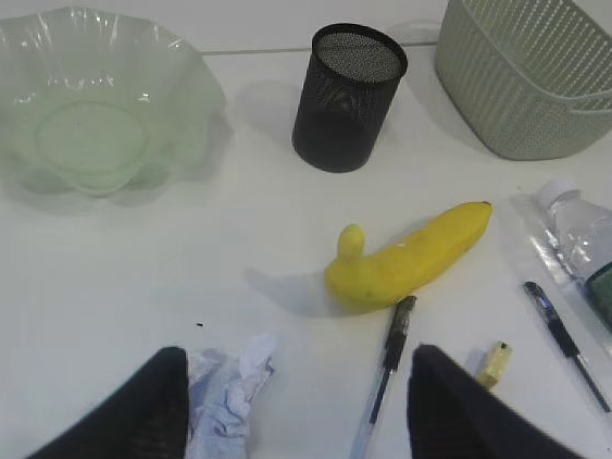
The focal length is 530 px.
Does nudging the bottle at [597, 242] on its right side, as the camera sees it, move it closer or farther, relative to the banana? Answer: closer
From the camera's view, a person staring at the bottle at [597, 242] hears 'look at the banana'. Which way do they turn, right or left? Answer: left
